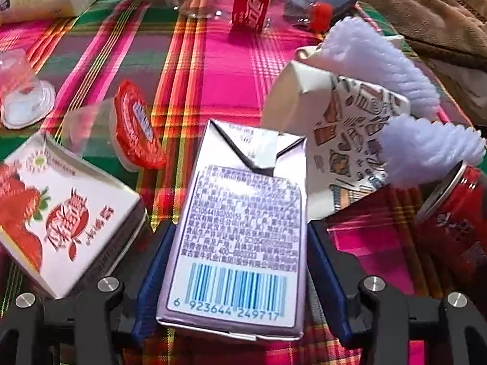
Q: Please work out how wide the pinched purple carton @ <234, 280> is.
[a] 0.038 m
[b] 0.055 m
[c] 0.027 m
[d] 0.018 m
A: a
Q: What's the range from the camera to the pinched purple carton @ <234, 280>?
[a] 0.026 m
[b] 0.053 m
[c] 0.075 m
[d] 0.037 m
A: c
